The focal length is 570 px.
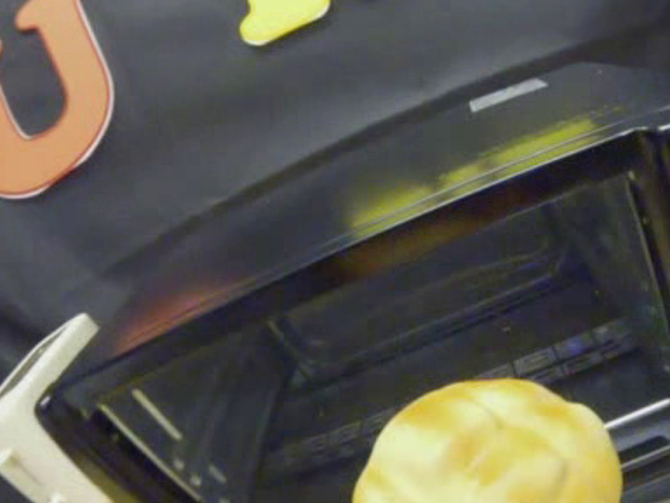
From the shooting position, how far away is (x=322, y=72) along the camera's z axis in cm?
64.9

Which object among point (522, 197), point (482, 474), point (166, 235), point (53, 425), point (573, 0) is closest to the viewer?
point (482, 474)

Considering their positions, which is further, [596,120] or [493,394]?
[596,120]

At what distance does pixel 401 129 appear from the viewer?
0.650 metres

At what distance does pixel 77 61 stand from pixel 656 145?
73.7 centimetres

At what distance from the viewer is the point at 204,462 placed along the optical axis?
26.8 cm

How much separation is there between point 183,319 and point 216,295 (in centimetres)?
1.7

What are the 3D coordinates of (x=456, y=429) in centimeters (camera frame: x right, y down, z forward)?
(2.6, 4.4, 11.6)

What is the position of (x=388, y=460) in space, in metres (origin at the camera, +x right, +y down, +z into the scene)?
(0.011, 0.054, 0.119)

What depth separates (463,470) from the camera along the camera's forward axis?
107mm

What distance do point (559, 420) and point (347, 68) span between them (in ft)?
1.989

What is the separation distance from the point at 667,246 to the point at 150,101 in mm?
661

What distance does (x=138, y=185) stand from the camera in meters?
0.699

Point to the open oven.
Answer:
(479, 305)

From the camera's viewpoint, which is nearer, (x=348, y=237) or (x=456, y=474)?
(x=456, y=474)

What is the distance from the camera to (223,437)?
296 millimetres

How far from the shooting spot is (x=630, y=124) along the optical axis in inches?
6.43

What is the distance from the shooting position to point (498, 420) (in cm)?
11.6
